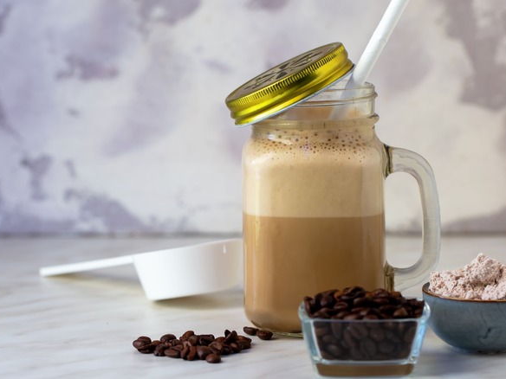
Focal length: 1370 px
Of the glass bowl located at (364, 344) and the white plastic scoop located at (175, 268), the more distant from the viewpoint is the white plastic scoop.
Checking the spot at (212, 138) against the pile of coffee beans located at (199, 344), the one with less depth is the pile of coffee beans located at (199, 344).
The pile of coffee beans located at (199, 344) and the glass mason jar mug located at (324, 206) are 9.9 centimeters apart.
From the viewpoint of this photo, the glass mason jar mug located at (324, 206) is 72.9 centimeters away.
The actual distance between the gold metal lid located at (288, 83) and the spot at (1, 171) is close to 47.6 centimeters.
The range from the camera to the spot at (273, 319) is 75.0 centimeters.
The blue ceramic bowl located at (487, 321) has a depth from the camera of 69.0 centimeters.
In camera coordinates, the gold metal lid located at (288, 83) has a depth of 71.4 centimeters.
